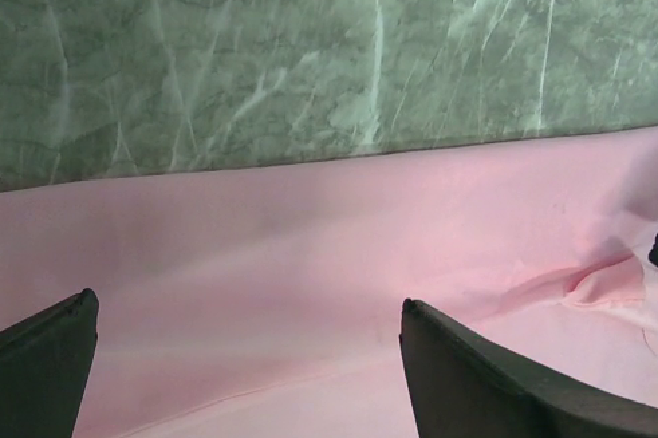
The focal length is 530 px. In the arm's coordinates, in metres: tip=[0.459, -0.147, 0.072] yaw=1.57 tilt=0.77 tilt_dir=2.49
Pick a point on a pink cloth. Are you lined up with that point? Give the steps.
Pink cloth: at (245, 433)
Going straight down, the gripper lands at: (177, 254)
Offset right in the image ≈ 0.030 m
Offset up in the image ≈ -0.092 m
Image right, in the arm's axes = (cos(yaw), sin(yaw)) = (cos(1.57), sin(1.57)) = (0.001, 1.000)
Image up, in the arm's axes = (-sin(yaw), cos(yaw)) = (-1.000, 0.001)
Move = offset right × image right + offset up × image up = 0.030 × (0.001, 1.000) + (-0.092) × (-1.000, 0.001) = (0.092, 0.030) m
New position = tip + move = (0.459, -0.147) + (0.092, 0.030) = (0.551, -0.117) m
Distance to move = √(0.092² + 0.030²) = 0.097 m
Lined up (within 0.02 m)? 0.097 ≥ 0.02, so no
